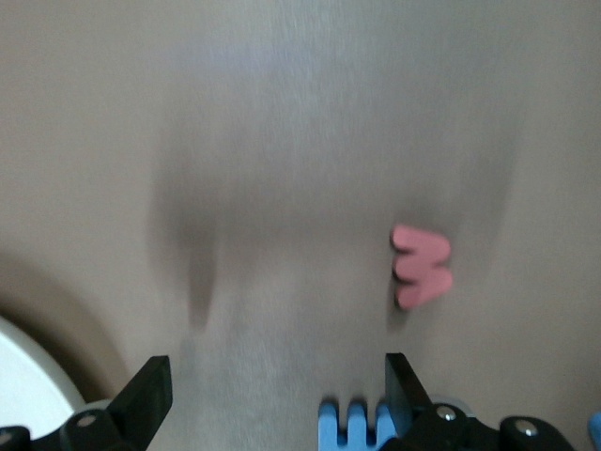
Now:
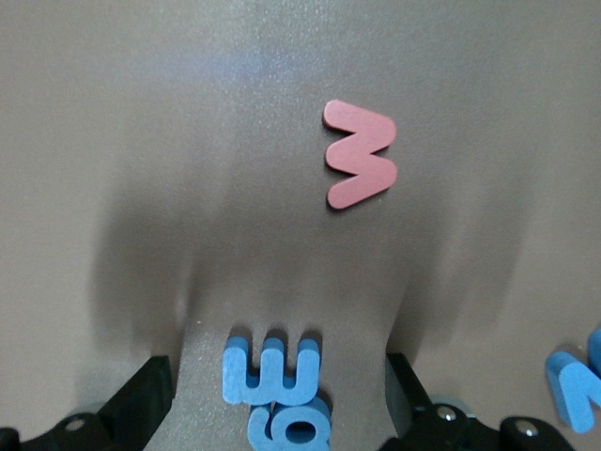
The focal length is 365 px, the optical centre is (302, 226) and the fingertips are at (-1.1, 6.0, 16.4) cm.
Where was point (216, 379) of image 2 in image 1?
[310, 438]
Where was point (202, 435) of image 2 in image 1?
out of view
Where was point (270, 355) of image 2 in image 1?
[355, 422]
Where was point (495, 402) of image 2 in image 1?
out of view
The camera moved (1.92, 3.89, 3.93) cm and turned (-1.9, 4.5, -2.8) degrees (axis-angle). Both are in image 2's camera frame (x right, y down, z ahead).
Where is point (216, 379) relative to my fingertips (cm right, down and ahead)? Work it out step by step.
Match in image 1: (310, 438)
Lens distortion: small
With the camera's turn undone = (310, 438) rotated by (1.9, -4.5, 2.8) degrees = (272, 422)
Shift in x = 272 - 216 = 56 px
Pixels from centre = 272 - 302 = -30 px
Depth = (focal length * move right - pixels from centre * move ahead) / shift = (365 * 1.92 - (-30) * 3.93) / 56 = (700.8 - (-117.9)) / 56 = 818.7 / 56 = 14.6 cm
Right of the camera = (x - centre x) * depth / focal length = (216 - 302) * 14.6 / 365 = -3.4 cm
Down from the camera = (y - centre y) * depth / focal length = (379 - 226) * 14.6 / 365 = 6.1 cm
Offset = (right, down, depth) - fingertips = (-3.4, 6.1, 14.6) - (-1.1, 6.0, 16.4) = (-2.3, 0.1, -1.8) cm
Would the fingertips close on that exact spot? maybe
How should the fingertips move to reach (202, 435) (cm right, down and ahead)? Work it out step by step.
Match in image 1: out of view, so can't triangulate
Estimated depth ~ 14.9 cm
Right of the camera = (x - centre x) * depth / focal length = (202 - 302) * 14.9 / 365 = -4.1 cm
Down from the camera = (y - centre y) * depth / focal length = (435 - 226) * 14.9 / 365 = 8.5 cm
Offset = (right, down, depth) - fingertips = (-4.1, 8.5, 14.9) - (-1.1, 6.0, 16.4) = (-3.0, 2.5, -1.5) cm
Would the fingertips close on that exact spot? no
